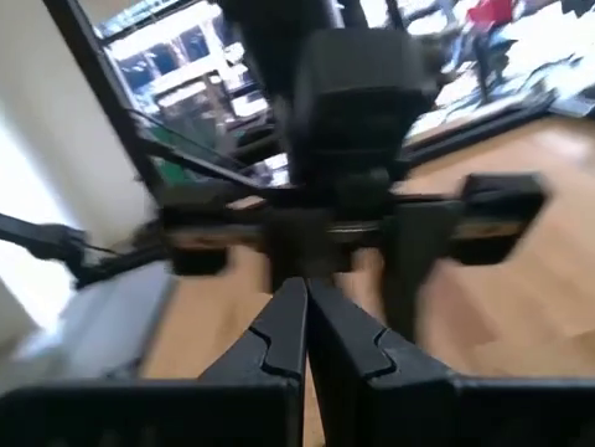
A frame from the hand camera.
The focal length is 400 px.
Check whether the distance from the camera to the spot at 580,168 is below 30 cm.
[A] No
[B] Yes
A
